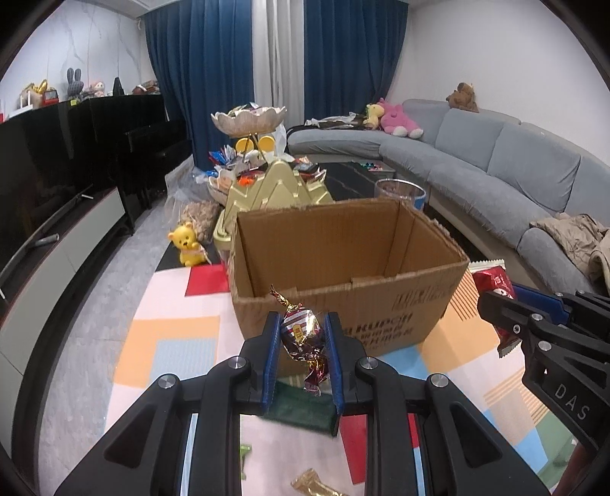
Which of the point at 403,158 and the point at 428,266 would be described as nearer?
the point at 428,266

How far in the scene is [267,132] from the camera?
52.5 cm

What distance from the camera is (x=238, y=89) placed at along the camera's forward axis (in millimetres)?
1917

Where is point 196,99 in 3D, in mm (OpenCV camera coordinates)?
(-1123, -1694, 1874)

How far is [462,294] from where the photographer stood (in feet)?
1.180

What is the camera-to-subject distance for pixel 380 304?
197 millimetres

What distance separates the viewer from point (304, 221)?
0.979ft

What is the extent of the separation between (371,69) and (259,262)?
284.0 cm

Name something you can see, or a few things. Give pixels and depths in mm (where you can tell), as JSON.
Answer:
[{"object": "grey sofa", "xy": [495, 160]}, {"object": "open cardboard box", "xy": [343, 267], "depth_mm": 361}]

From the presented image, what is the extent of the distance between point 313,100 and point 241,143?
5.180 ft

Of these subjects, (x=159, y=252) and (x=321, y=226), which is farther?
(x=159, y=252)

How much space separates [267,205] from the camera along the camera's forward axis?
32.7 centimetres

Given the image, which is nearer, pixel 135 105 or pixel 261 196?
pixel 261 196

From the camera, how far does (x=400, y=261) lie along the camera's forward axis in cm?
33.9

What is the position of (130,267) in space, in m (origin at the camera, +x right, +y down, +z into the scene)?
(-1.016, 0.047, 1.116)

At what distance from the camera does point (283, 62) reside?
1850mm

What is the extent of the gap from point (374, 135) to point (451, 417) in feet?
7.158

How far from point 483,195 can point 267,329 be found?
1123 millimetres
